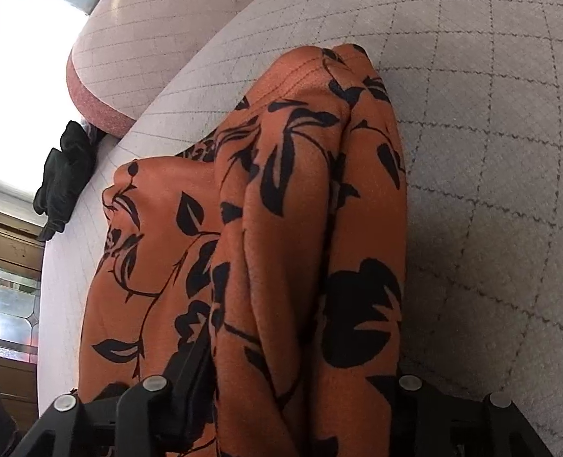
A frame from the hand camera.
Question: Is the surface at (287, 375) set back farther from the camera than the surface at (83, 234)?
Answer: No.

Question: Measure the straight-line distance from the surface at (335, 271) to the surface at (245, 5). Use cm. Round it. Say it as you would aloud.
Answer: Forty-seven centimetres.

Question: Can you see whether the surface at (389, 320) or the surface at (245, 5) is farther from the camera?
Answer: The surface at (245, 5).

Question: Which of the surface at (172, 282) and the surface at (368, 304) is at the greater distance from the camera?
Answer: The surface at (172, 282).

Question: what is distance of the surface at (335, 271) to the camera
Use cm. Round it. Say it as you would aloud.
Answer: Eight centimetres.

